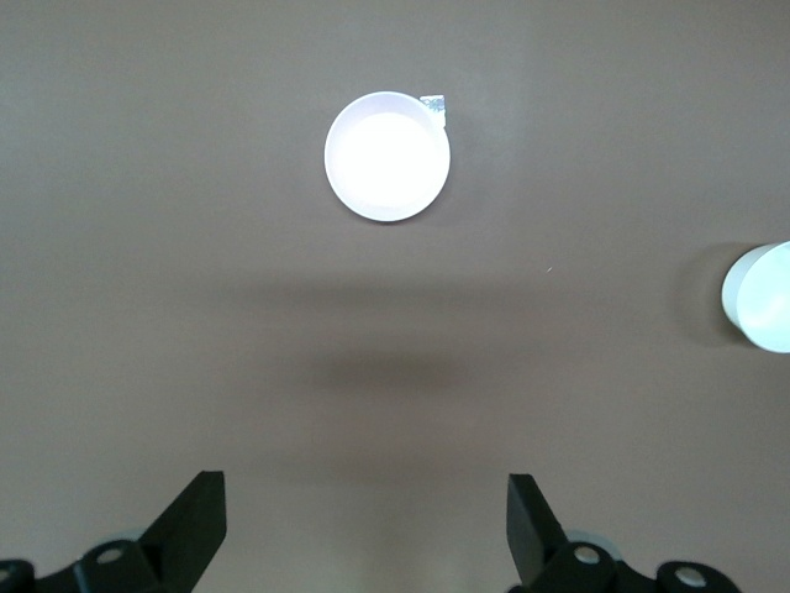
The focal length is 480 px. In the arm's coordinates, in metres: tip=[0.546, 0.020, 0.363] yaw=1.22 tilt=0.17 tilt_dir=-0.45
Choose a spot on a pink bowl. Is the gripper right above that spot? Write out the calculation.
Pink bowl: pixel (385, 157)
Going straight down, the gripper lands at: (394, 272)
Offset right in the image ≈ -0.005 m
Offset up in the image ≈ 0.119 m
Image right, in the arm's axes = (cos(yaw), sin(yaw)) = (cos(1.22), sin(1.22)) = (0.344, 0.939)
Image up, in the arm's axes = (-sin(yaw), cos(yaw)) = (-0.939, 0.344)
Move = offset right × image right + offset up × image up = -0.005 × (0.344, 0.939) + 0.119 × (-0.939, 0.344) = (-0.113, 0.036) m
Target = tip + move = (0.546, 0.020) + (-0.113, 0.036) = (0.433, 0.056) m
Distance to move = √((-0.113)² + 0.036²) = 0.119 m
Lined up (within 0.02 m)? 0.119 ≥ 0.02, so no
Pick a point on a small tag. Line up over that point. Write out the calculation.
Small tag: pixel (432, 108)
Going straight down, the gripper lands at: (394, 272)
Offset right in the image ≈ 0.043 m
Offset up in the image ≈ 0.166 m
Image right, in the arm's axes = (cos(yaw), sin(yaw)) = (cos(1.22), sin(1.22)) = (0.344, 0.939)
Image up, in the arm's axes = (-sin(yaw), cos(yaw)) = (-0.939, 0.344)
Move = offset right × image right + offset up × image up = 0.043 × (0.344, 0.939) + 0.166 × (-0.939, 0.344) = (-0.141, 0.097) m
Target = tip + move = (0.546, 0.020) + (-0.141, 0.097) = (0.405, 0.117) m
Distance to move = √((-0.141)² + 0.097²) = 0.171 m
Lined up already (within 0.02 m)? 0.171 ≥ 0.02, so no
